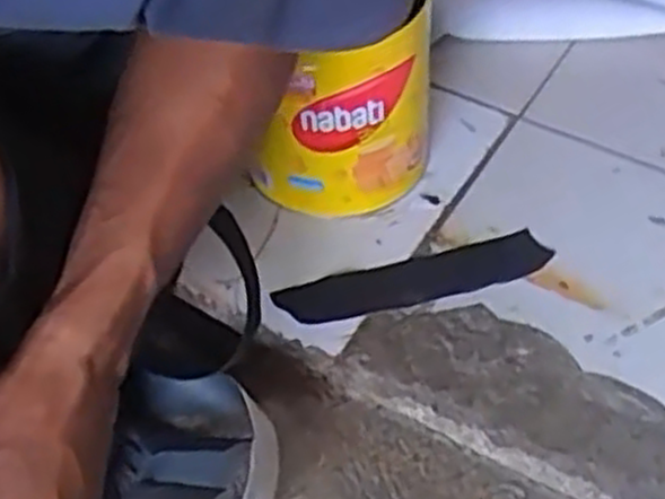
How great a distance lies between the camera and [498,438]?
564mm

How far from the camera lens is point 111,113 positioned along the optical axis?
0.446 metres

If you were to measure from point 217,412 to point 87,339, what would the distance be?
23.7cm

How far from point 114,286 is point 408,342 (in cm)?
27.1

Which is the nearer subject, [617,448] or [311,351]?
[617,448]

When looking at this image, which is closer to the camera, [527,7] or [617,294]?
[617,294]

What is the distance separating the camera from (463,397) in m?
0.581

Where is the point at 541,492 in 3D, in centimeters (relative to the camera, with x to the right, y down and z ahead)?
(13.4, 15.6, 55.4)

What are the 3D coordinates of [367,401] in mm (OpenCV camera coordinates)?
(24, 104, 603)

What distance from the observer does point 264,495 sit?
532mm

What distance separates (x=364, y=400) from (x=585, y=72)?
0.386 metres

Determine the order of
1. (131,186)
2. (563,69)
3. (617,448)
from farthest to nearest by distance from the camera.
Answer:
(563,69), (617,448), (131,186)

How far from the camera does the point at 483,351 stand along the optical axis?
1.979 feet

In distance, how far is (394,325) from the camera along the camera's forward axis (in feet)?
2.031

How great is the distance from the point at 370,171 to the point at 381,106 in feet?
0.182

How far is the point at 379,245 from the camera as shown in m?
0.669

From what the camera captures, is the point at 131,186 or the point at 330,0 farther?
the point at 131,186

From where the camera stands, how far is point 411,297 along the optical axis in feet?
2.077

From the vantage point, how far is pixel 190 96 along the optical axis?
0.429m

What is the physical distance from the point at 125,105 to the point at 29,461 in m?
0.178

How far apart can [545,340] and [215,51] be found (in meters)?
0.311

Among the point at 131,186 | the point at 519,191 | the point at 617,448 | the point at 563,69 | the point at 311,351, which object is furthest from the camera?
the point at 563,69

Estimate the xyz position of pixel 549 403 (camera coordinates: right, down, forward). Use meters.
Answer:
(0.144, 0.102, 0.576)
